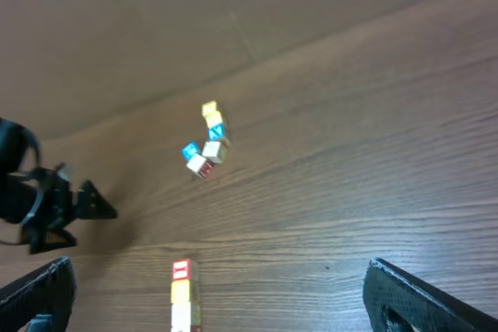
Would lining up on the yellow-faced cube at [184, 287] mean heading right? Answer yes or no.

no

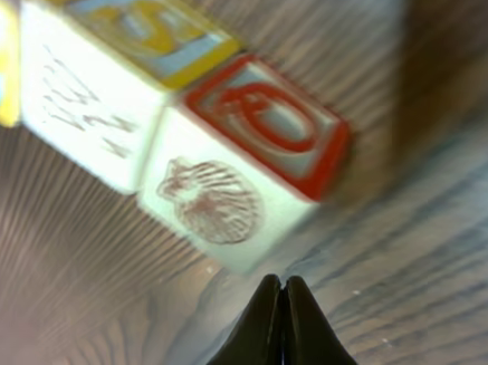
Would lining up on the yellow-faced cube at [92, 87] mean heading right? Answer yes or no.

no

